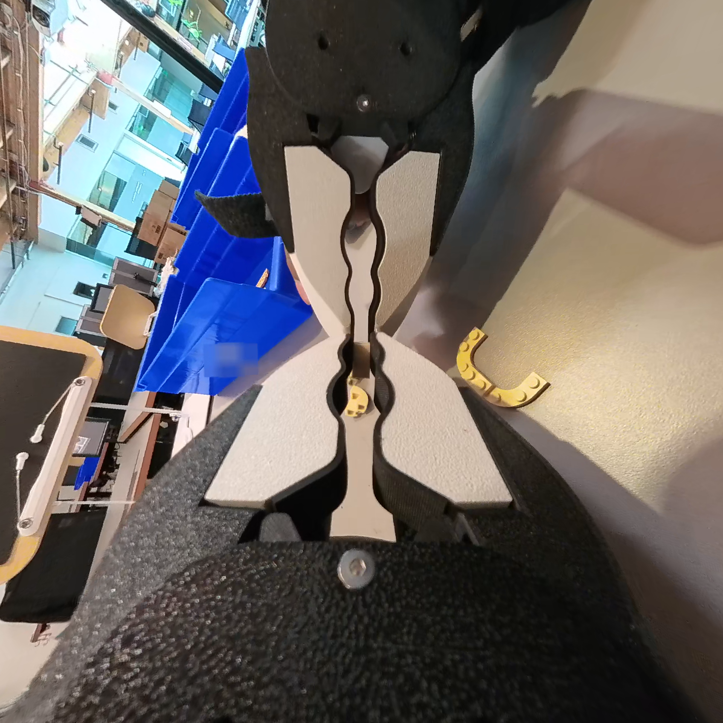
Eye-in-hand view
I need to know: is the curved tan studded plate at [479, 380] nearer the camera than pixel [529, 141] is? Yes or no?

yes

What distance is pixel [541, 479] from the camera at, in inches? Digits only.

2.7

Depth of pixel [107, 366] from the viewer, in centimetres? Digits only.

213.9

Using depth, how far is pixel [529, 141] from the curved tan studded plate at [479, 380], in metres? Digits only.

0.144

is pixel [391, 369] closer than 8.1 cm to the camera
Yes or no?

no

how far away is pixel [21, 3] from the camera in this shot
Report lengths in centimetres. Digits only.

360.2

